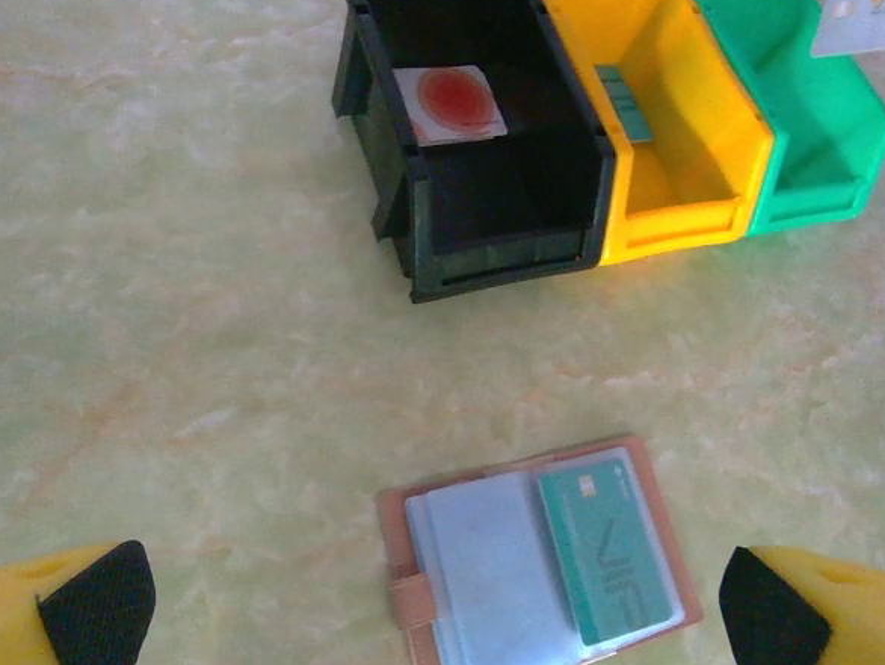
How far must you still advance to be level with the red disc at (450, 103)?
~35 centimeters
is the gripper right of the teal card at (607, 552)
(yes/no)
no
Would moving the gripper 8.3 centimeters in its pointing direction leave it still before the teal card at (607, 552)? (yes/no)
yes
